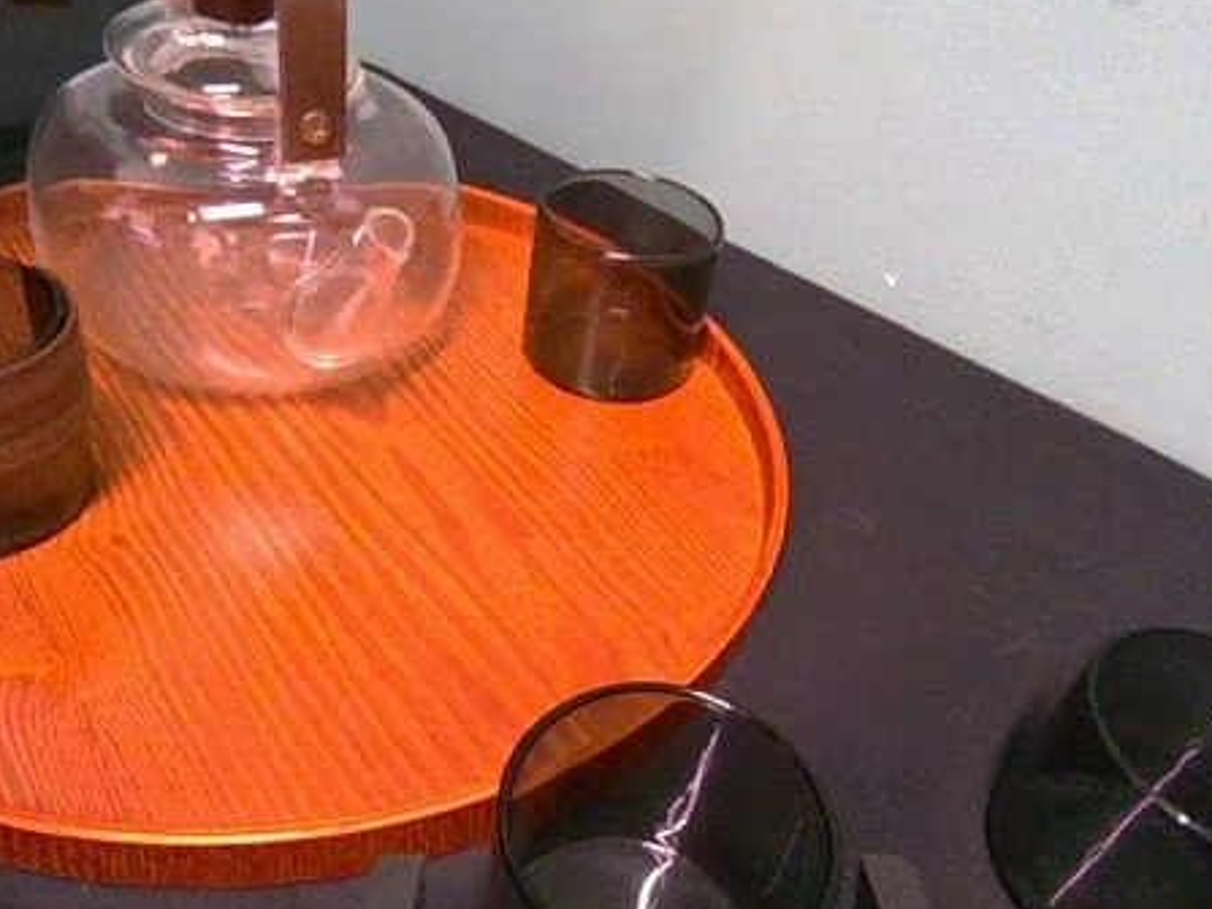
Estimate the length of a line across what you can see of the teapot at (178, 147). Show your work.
True span: about 13.0 cm
Edges: (31, 147), (448, 147)
Span in pixels = 448 - 31 = 417 px
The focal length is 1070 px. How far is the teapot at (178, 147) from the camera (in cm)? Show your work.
Distance from the camera = focal length * true span / span in pixels = 1070 * 13.0 / 417 = 33.4 cm
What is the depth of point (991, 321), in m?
0.45
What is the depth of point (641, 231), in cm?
39.8
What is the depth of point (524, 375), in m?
0.39
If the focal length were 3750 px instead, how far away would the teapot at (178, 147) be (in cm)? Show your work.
Distance from the camera = focal length * true span / span in pixels = 3750 * 13.0 / 417 = 116.9 cm
